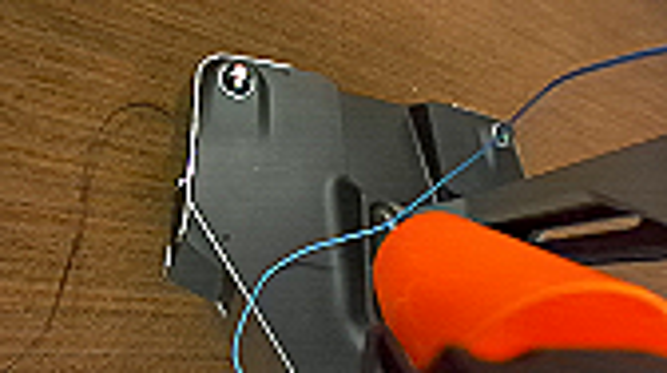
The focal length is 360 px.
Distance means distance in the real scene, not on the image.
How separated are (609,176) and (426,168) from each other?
0.418 meters

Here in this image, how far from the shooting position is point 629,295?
0.554ft

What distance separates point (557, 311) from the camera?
0.194 metres

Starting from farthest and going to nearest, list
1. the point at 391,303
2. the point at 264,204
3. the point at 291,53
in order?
the point at 291,53
the point at 264,204
the point at 391,303

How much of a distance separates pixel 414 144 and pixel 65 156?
63.1cm

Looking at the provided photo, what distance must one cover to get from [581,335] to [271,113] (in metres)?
0.451

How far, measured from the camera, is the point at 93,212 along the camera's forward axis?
24.90 inches

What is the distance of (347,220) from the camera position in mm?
497

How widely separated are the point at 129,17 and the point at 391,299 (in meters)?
0.795

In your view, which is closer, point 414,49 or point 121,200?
point 121,200

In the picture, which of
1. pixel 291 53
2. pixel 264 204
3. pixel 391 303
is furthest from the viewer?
pixel 291 53

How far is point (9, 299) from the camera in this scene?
0.569 meters

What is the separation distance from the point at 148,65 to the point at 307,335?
59.8cm

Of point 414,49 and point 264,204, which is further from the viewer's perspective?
point 414,49

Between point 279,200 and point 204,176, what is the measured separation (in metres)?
0.100

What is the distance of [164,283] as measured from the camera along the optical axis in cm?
66.0

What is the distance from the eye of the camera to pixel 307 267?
45.5 centimetres

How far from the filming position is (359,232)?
1.505ft

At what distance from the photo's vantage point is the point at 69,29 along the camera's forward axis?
674 millimetres

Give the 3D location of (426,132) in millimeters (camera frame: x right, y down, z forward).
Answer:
(179, -103, 689)

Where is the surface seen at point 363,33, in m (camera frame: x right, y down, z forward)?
(0.077, -0.395, 0.927)

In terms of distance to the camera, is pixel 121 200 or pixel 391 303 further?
pixel 121 200

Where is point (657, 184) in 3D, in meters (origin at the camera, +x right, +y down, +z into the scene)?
(0.211, -0.001, 0.234)
